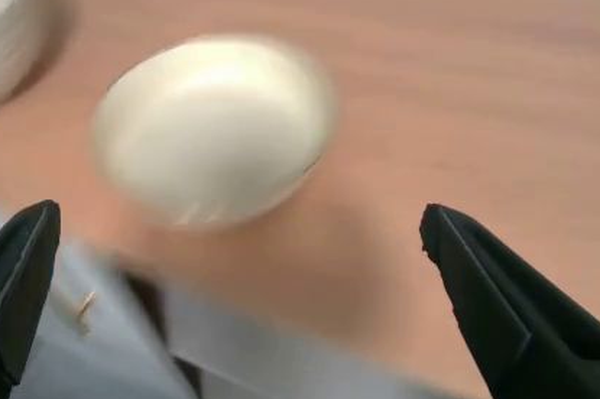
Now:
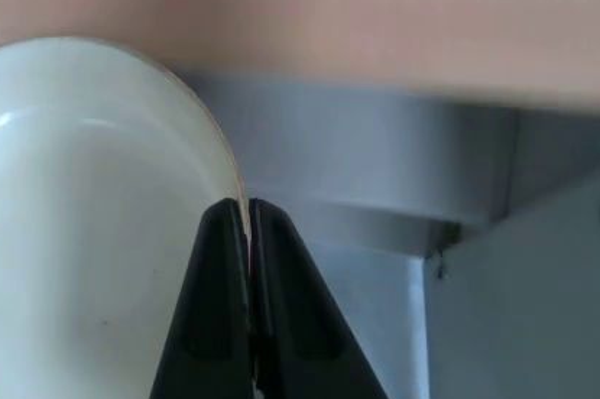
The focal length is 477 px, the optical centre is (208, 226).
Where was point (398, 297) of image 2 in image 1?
out of view
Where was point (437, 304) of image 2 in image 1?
out of view
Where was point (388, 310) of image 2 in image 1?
out of view
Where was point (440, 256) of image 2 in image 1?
out of view
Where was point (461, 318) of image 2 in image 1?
out of view
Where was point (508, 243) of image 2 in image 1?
out of view
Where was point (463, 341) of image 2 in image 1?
out of view
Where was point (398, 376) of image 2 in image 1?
out of view
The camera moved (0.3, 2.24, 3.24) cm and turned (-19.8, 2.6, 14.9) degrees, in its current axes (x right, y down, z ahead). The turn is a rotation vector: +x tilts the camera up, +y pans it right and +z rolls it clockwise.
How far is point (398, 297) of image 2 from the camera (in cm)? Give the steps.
Same point in image 1: out of view, so can't triangulate
Depth ~ 87.4 cm
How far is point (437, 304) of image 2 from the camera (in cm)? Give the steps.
Same point in image 1: out of view, so can't triangulate
Depth ~ 69.3 cm
